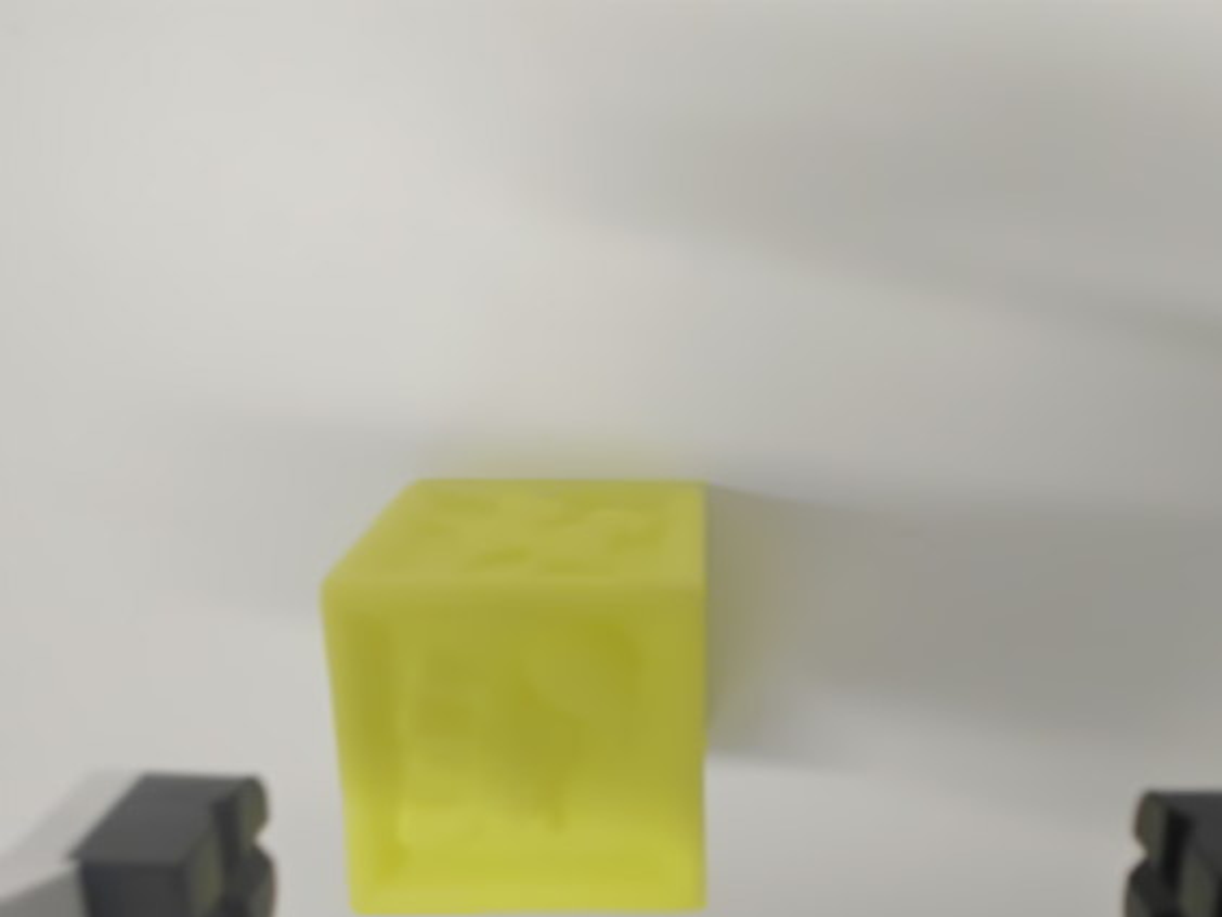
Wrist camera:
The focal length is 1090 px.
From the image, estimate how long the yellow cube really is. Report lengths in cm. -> 7
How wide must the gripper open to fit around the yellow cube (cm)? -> 5
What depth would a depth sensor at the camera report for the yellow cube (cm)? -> 15
